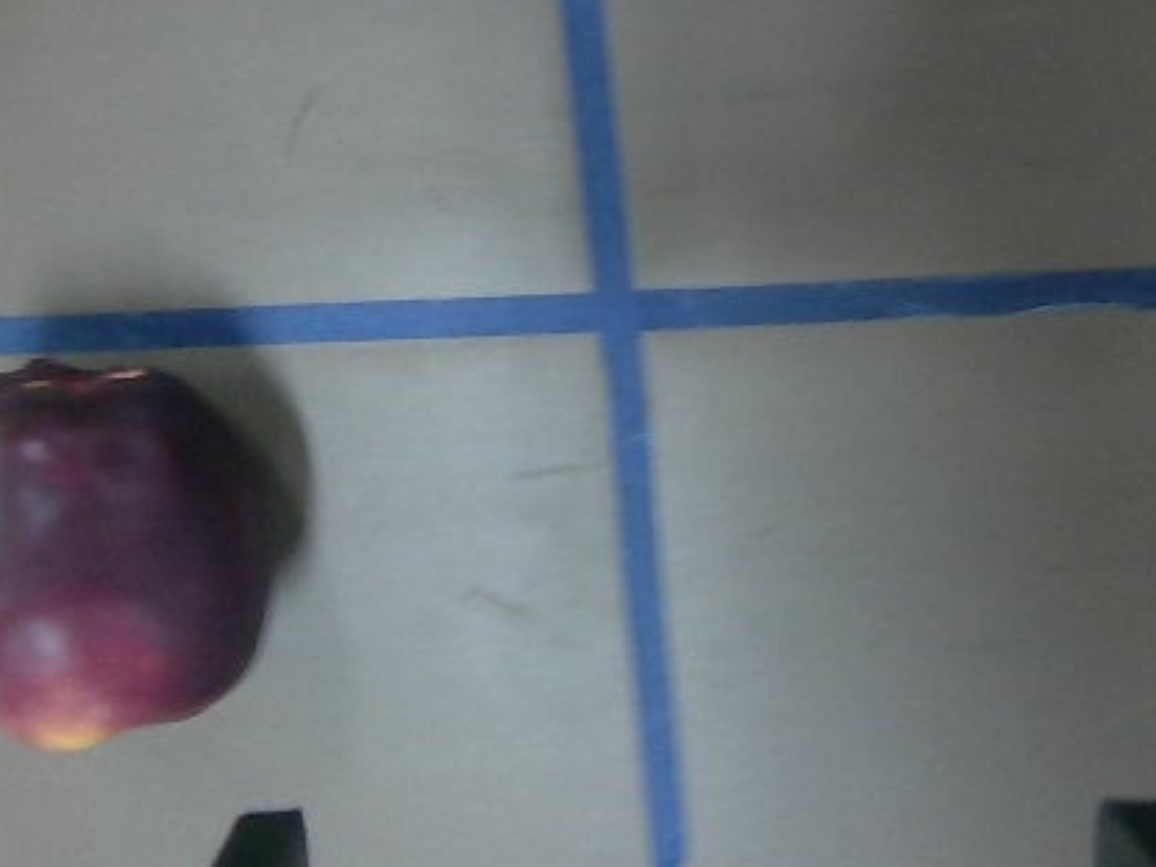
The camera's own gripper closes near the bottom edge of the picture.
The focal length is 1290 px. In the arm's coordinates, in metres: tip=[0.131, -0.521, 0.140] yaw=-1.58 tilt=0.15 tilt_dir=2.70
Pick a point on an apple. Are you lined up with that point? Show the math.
Apple: pixel (106, 532)
Spot straight below the gripper: (689, 459)
Gap right in the picture ≈ -0.129 m
Gap up in the picture ≈ -0.006 m
Picture right, in the arm's axes = (cos(yaw), sin(yaw)) = (cos(-1.58), sin(-1.58)) = (-0.009, -1.000)
Picture up, in the arm's axes = (-sin(yaw), cos(yaw)) = (1.000, -0.009)
Move = gap right * picture right + gap up * picture up = -0.129 * (-0.009, -1.000) + (-0.006) * (1.000, -0.009) = (-0.005, 0.129) m
Target = tip + move = (0.131, -0.521) + (-0.005, 0.129) = (0.126, -0.392) m
Distance to move = sqrt((-0.005)^2 + 0.129^2) = 0.129 m
Lined up (within 0.02 m)? 0.129 >= 0.02, so no
